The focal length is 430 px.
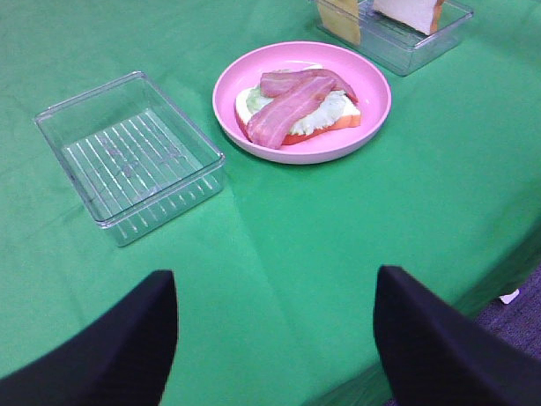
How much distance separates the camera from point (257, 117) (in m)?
0.487

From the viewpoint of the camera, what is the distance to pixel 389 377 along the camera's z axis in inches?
4.39

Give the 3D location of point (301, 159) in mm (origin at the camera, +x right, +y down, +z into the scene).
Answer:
(33, -46, 460)

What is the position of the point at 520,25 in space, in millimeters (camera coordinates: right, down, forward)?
(370, -264, 637)

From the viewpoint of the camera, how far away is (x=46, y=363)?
76mm

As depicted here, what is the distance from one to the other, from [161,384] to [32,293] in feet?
1.139

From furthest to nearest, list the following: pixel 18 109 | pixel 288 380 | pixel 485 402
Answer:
pixel 18 109 > pixel 288 380 > pixel 485 402

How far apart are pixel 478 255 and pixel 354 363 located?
0.157 meters

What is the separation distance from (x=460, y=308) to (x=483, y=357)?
36.5cm

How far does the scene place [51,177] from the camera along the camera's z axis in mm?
486

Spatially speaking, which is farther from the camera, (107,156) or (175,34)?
(175,34)

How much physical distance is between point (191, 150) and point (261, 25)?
28.9 centimetres

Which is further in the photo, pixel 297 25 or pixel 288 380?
pixel 297 25

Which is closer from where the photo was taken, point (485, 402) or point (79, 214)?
point (485, 402)

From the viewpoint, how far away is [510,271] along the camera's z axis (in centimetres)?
44.4

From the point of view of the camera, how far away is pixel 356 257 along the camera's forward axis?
407 millimetres

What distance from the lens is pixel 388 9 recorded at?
65.1cm

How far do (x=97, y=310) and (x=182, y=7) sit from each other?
1.744 ft

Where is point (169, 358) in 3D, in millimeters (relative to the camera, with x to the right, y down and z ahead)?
(-26, 40, 115)

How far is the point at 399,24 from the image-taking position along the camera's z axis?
652 millimetres

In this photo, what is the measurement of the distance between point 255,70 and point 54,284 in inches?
13.61

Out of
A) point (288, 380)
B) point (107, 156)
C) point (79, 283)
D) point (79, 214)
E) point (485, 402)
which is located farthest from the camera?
point (107, 156)

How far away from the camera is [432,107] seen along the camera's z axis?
1.747 feet
